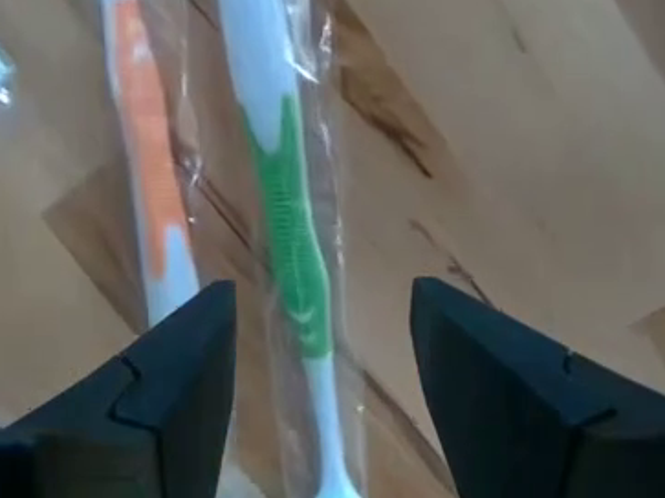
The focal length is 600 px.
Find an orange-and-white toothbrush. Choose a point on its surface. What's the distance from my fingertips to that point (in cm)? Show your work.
Where the fingertips would meet: at (335, 297), depth ≈ 10.9 cm
Orange-and-white toothbrush: at (147, 143), depth ≈ 13.2 cm
Forward = object depth − fingertip depth = 13.2 − 10.9 = 2.3 cm
Right of the fingertips ≈ -4.0 cm
Down from the fingertips ≈ -3.0 cm
Straight-line distance = √(forward² + right² + down²) = √(2.3² + (-4.0)² + (-3.0)²) = 5.5 cm
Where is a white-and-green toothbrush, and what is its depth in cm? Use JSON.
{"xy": [294, 216], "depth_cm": 12.8}
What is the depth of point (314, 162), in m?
0.13
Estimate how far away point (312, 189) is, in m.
0.13
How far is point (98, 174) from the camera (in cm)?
13.8
